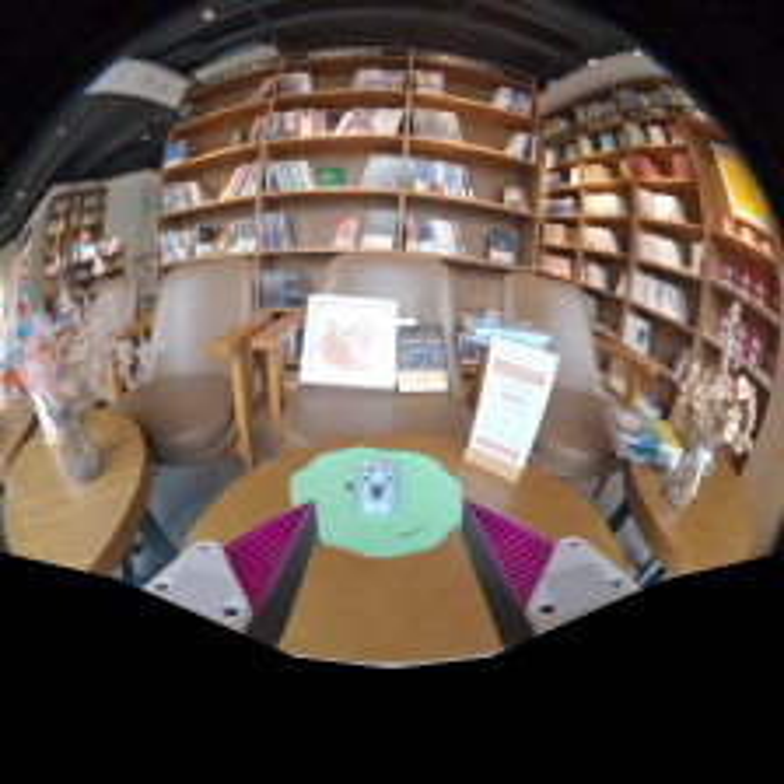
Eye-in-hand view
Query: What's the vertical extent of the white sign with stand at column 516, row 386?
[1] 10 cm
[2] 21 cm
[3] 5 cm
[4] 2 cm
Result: 2
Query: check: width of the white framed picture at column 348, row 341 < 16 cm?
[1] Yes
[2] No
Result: 2
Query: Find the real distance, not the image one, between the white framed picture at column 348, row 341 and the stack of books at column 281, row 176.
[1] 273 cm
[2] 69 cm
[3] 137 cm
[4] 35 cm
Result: 3
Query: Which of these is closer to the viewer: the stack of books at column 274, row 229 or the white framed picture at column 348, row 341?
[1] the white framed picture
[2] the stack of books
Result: 1
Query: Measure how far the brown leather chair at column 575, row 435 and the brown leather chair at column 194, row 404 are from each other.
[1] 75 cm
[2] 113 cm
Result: 2
